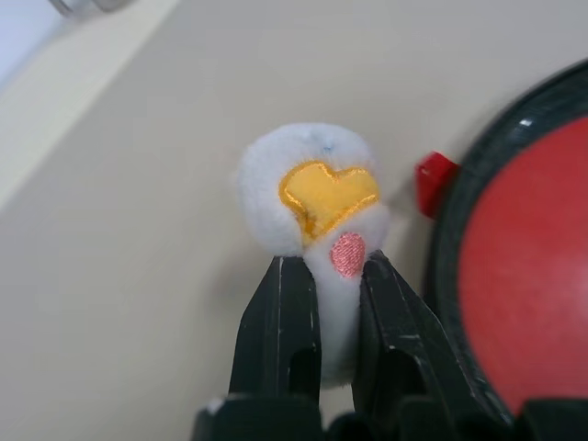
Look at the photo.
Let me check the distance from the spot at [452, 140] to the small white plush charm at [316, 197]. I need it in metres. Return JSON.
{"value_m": 0.108}
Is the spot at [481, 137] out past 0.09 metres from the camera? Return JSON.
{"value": true}
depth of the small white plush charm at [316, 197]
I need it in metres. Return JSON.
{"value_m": 0.086}
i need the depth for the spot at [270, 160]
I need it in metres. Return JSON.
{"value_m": 0.091}
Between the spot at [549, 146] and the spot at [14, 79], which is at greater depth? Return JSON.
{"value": "spot at [14, 79]"}
